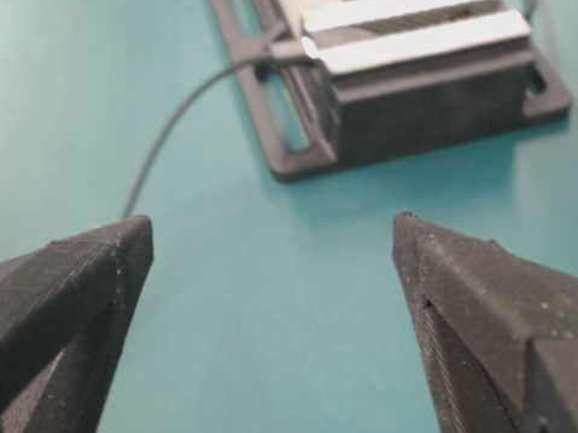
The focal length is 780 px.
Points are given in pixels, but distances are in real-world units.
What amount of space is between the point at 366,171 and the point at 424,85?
56mm

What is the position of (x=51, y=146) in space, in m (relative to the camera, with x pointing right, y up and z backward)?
(-0.135, 0.040, -0.444)

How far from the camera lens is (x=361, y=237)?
14.98 inches

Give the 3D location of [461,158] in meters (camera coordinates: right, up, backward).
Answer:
(0.090, 0.030, -0.411)

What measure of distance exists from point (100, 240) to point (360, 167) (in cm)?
29.4

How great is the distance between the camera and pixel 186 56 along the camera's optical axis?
1.605 feet

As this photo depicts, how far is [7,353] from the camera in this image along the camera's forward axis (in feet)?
0.28

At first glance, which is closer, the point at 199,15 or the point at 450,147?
the point at 450,147

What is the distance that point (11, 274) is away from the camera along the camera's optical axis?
0.342 ft

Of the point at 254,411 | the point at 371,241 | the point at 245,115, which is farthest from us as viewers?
the point at 245,115

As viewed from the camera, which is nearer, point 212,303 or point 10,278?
point 10,278

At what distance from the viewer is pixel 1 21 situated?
53.7 centimetres

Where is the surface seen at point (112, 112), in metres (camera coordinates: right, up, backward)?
(-0.103, 0.061, -0.460)

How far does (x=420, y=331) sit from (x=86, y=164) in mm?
324

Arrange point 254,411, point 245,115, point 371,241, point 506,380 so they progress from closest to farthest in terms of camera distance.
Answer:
point 506,380 → point 254,411 → point 371,241 → point 245,115

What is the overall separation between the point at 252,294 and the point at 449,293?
0.820ft

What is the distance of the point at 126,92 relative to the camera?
472mm

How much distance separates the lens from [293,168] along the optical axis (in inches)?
15.92

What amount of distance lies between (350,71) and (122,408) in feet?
0.61

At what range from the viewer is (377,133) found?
0.39m

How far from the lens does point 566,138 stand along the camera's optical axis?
41.5 cm

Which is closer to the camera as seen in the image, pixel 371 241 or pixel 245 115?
pixel 371 241

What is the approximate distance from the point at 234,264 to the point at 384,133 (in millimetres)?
101
